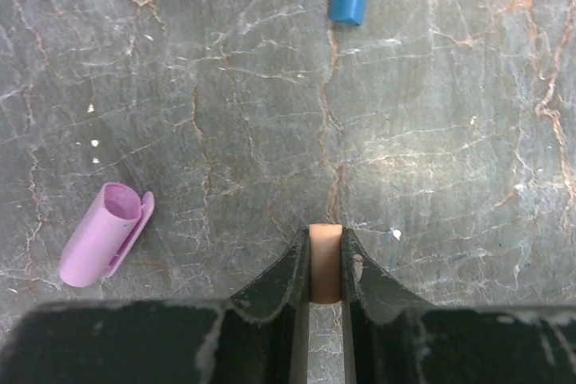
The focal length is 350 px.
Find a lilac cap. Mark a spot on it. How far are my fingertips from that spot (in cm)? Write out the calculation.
Where the fingertips would meet: pixel (326, 236), depth ≈ 14.9 cm
Lilac cap: pixel (112, 224), depth ≈ 12.7 cm
Ahead = object depth − fingertip depth = 12.7 − 14.9 = -2.2 cm
Right of the fingertips ≈ -7.9 cm
Down from the fingertips ≈ -0.7 cm
Total distance = √(ahead² + right² + down²) = √((-2.2)² + (-7.9)² + (-0.7)²) = 8.2 cm
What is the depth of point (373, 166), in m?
0.15
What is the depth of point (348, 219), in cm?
15.4
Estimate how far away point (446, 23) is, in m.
0.13
